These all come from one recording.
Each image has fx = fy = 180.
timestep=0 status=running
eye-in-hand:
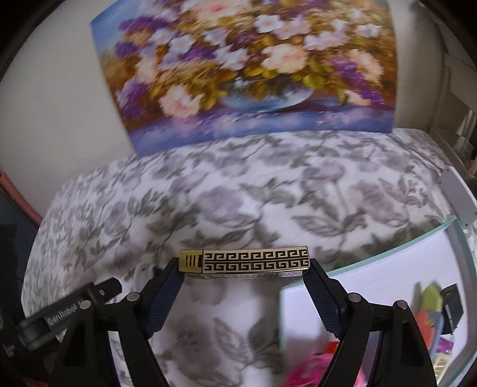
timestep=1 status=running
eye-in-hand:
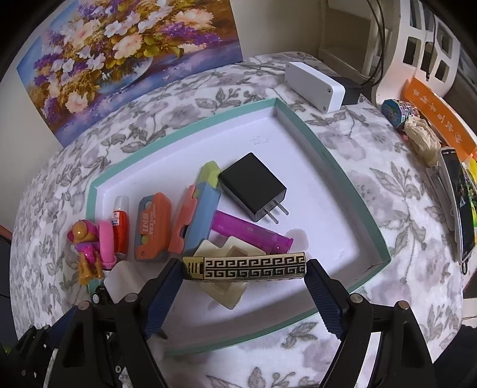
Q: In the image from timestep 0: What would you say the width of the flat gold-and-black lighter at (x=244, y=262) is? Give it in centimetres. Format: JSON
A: {"value_cm": 1.7}
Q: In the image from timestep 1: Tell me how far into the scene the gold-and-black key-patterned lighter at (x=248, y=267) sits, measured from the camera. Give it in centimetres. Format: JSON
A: {"value_cm": 10.8}
